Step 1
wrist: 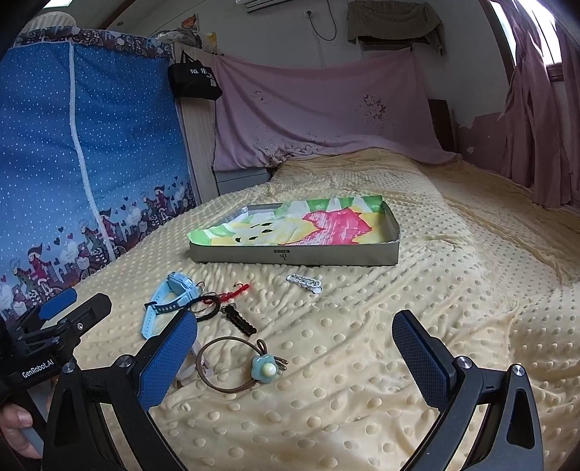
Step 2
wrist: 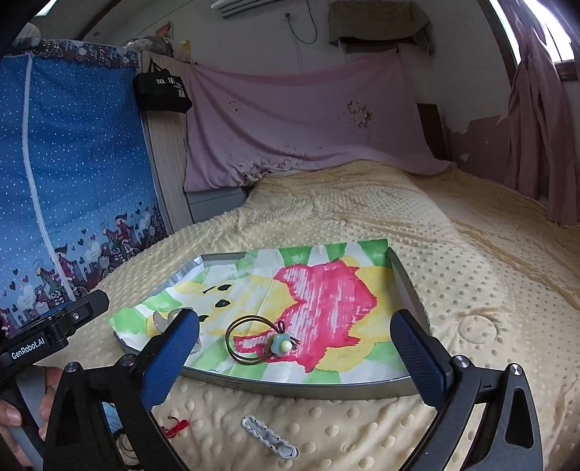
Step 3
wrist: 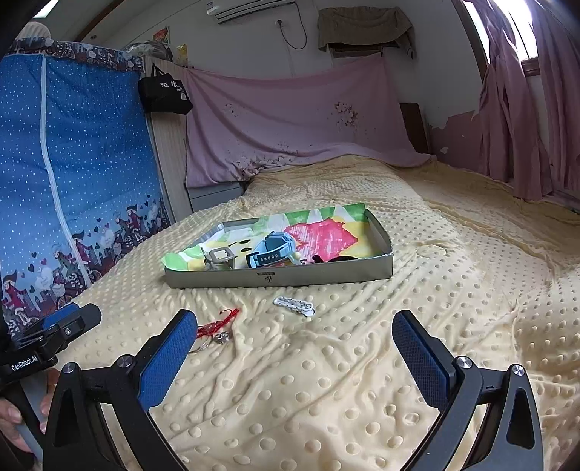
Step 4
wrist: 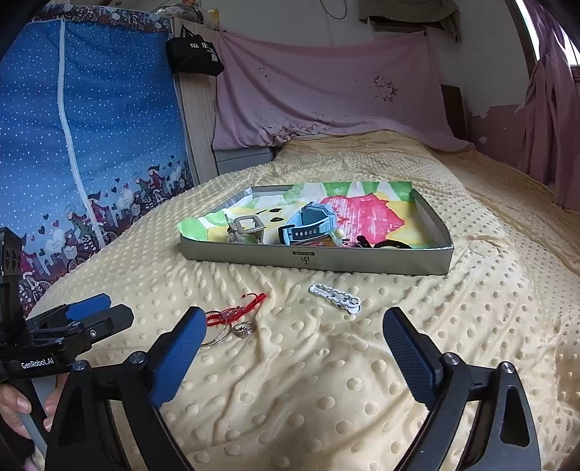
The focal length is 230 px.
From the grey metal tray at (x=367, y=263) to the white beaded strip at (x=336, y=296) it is 5 cm.
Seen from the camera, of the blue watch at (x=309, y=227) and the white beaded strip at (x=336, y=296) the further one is the blue watch.
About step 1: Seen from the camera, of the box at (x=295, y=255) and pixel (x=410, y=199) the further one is pixel (x=410, y=199).
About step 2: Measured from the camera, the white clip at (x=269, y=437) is 13 cm away.
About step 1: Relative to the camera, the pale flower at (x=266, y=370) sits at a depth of 16 cm.
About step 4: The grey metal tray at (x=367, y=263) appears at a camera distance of 23 cm.
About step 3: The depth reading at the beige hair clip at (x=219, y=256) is 37 cm.
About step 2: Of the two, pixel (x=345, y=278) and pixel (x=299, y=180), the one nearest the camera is pixel (x=345, y=278).
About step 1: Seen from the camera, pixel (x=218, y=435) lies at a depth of 11 cm.
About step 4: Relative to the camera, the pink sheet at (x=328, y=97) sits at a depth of 146 cm.
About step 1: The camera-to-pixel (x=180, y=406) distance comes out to 14 cm.
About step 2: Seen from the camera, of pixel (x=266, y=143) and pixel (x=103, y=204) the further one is pixel (x=266, y=143).
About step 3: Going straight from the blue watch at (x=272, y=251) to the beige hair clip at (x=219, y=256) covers 9 cm.
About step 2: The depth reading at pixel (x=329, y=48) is 135 cm.
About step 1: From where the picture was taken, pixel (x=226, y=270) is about 35 cm away.
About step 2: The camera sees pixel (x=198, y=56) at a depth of 152 cm.
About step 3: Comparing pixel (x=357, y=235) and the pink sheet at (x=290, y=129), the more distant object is the pink sheet at (x=290, y=129).
